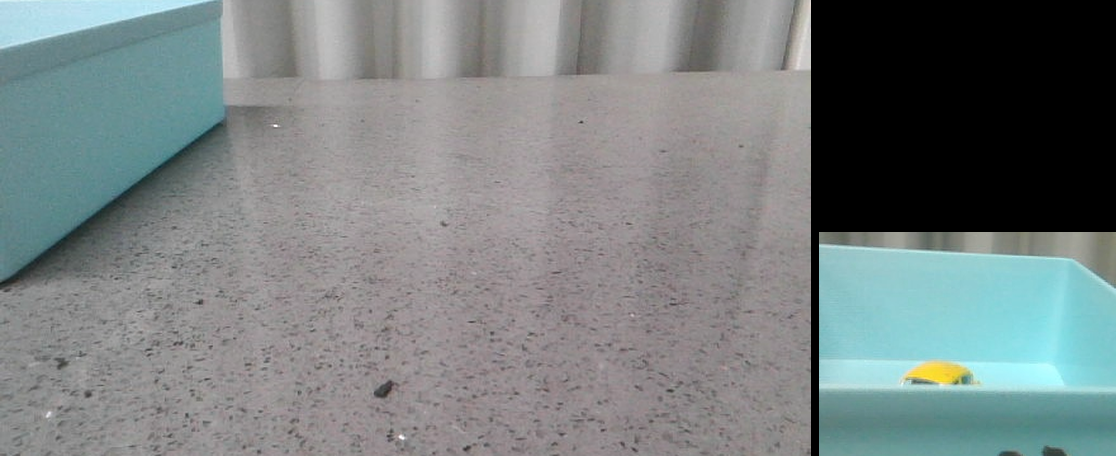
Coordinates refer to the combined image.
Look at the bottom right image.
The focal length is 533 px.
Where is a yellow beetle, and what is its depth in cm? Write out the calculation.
Location: (939, 377)
Edge pixels: (906, 372), (972, 372)
Apparent size = 972 - 906 = 66 px
Real size ≈ 4.7 cm
Depth = focal length × real size / apparent size = 533 × 4.7 / 66 = 38.0 cm
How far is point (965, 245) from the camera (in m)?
0.645
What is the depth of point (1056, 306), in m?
0.482
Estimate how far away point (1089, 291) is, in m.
0.402
